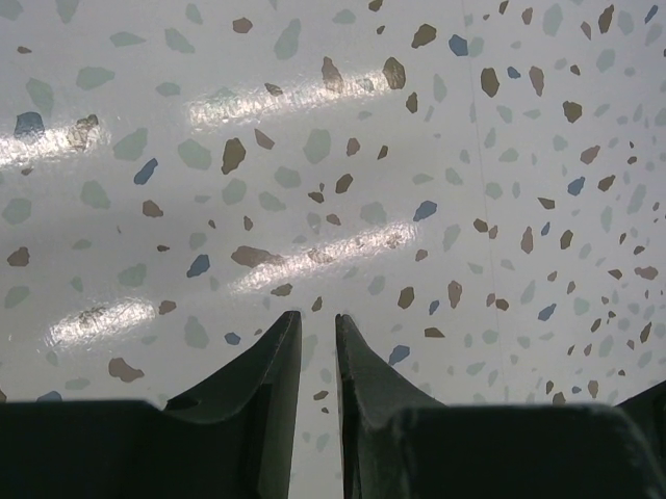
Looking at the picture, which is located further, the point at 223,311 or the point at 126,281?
the point at 223,311

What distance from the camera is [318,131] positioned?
23.9cm

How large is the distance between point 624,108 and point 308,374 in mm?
316

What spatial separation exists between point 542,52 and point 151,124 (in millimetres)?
261

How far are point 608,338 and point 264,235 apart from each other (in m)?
0.32

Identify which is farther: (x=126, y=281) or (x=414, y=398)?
(x=126, y=281)

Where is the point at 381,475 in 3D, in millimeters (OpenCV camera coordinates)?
(4, 20, 37)

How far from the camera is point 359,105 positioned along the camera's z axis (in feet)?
0.80

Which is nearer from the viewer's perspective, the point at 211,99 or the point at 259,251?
the point at 211,99

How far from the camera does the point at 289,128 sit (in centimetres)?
23.4

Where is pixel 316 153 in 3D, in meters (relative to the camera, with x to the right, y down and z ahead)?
(-0.014, -0.059, 0.241)

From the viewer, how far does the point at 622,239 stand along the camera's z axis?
34.3cm

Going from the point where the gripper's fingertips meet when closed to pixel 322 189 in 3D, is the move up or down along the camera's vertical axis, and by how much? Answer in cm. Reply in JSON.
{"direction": "up", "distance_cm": 6.3}

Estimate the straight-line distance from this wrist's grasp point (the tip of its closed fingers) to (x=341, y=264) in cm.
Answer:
11.4

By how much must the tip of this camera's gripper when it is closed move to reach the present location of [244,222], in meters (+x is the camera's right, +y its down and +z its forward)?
(-0.047, -0.042, 0.087)

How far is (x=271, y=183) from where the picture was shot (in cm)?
23.6

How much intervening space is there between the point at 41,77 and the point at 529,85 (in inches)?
11.47

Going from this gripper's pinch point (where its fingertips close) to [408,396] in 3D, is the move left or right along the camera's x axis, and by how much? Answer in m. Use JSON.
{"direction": "right", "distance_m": 0.021}

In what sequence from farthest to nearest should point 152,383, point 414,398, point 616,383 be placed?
1. point 616,383
2. point 152,383
3. point 414,398

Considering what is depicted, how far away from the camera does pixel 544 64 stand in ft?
0.93

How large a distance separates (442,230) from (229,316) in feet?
0.50

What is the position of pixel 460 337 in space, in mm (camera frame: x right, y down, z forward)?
(91, 64, 304)

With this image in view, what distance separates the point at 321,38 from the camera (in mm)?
229

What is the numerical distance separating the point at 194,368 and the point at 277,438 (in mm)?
174

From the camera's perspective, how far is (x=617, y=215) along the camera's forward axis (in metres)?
0.34

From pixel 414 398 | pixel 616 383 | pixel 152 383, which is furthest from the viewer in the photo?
pixel 616 383

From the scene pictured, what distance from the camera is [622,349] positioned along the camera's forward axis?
370mm
